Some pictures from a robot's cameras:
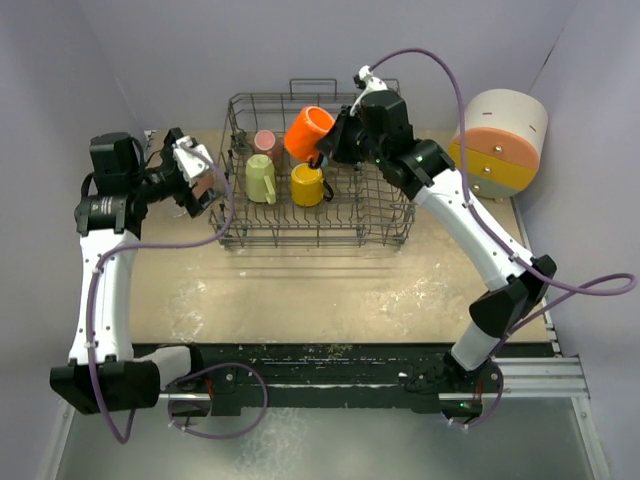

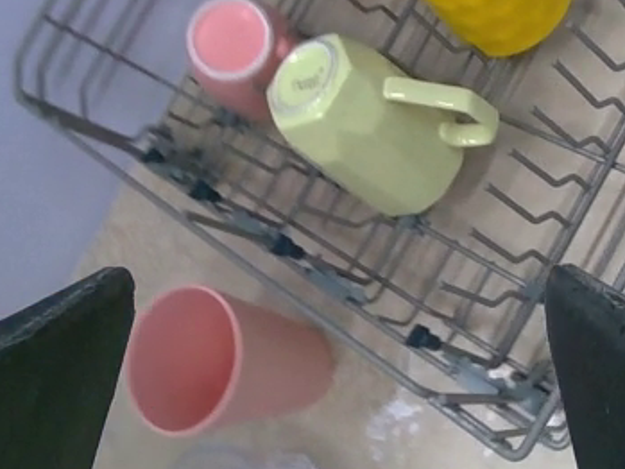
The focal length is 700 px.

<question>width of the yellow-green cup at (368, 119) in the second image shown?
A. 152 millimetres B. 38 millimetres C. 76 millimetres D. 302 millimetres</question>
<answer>C</answer>
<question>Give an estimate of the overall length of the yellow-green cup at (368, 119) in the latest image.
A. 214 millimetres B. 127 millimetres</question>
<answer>B</answer>
